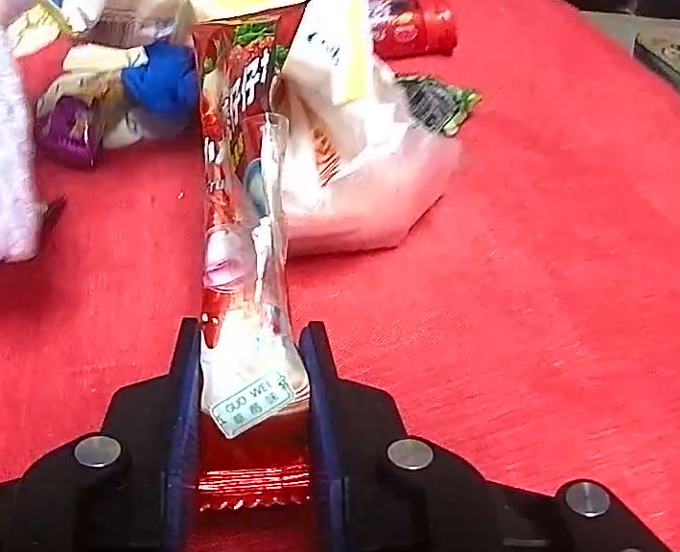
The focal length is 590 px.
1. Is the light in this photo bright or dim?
The light is bright, with shiny glare on the plastic wrapping.
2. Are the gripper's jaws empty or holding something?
The jaws are holding a shiny snack packet between them.
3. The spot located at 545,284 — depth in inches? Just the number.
7.0
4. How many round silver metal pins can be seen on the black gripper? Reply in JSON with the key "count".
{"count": 3}
